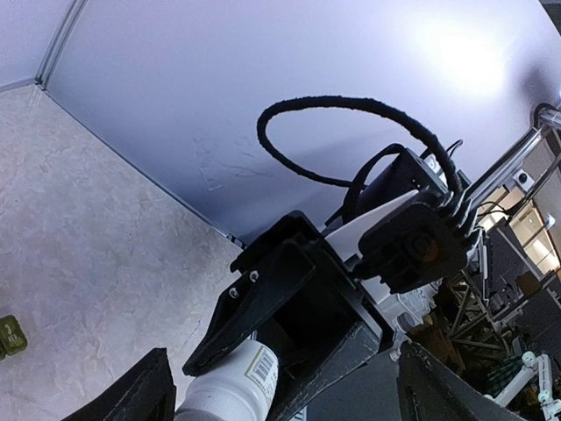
1. How far does the camera sit from point <520, 100>? In cm, please.
55.1 centimetres
2. How far does the camera sit from point <172, 147>? In cm, please.
67.0 centimetres
3. How far does the camera sit from point <524, 230>? In cm, please.
357.2 centimetres
4. How far does the camera sit from point <472, 135>? In cm, please.
60.7 centimetres
5. How far does the camera sit from point <47, 151>? In cm, please.
44.7 centimetres
